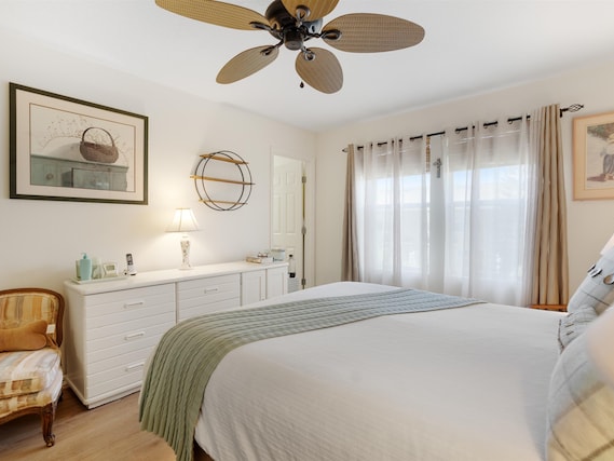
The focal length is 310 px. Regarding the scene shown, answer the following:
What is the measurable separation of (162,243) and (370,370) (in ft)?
8.15

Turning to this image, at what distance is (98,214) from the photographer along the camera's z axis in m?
2.55

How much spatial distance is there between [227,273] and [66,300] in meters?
1.21

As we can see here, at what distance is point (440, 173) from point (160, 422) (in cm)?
325

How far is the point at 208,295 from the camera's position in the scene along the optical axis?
2745 mm

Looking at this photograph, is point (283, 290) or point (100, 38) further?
point (283, 290)

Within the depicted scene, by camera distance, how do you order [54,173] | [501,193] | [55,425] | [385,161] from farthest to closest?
[385,161]
[501,193]
[54,173]
[55,425]

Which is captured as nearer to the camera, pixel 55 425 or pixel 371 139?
pixel 55 425

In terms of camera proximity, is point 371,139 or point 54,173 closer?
point 54,173

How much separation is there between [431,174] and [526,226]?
104 cm

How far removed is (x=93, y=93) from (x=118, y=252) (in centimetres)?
130

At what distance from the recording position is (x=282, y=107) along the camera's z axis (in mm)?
3521

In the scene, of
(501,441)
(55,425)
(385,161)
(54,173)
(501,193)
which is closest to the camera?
(501,441)

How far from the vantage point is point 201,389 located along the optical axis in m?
1.23

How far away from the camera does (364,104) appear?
344 cm

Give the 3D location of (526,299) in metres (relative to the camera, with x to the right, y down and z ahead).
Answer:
(1.96, 0.62, 2.85)

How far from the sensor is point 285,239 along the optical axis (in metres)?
4.66

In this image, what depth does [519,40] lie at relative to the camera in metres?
2.24

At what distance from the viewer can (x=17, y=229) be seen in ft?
7.12

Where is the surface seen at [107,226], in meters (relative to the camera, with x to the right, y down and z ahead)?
(-1.67, -0.04, 2.59)

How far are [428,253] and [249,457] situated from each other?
290 centimetres

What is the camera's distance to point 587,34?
7.13 feet

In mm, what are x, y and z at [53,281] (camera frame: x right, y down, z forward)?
(-1908, 380, 2331)
